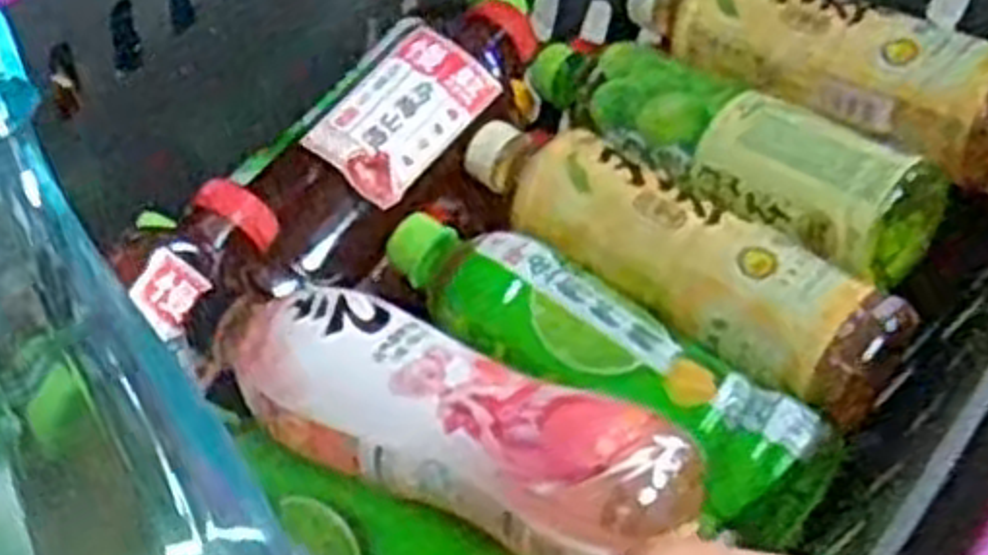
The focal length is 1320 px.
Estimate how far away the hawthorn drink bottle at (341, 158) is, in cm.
64.6
